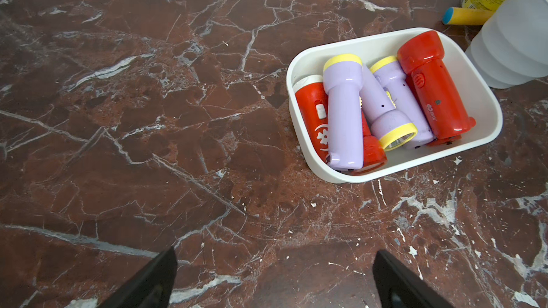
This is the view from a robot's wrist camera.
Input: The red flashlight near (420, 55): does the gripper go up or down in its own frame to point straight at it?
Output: Up
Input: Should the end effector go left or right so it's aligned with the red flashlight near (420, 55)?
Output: right
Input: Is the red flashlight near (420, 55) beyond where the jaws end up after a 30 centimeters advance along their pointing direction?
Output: No
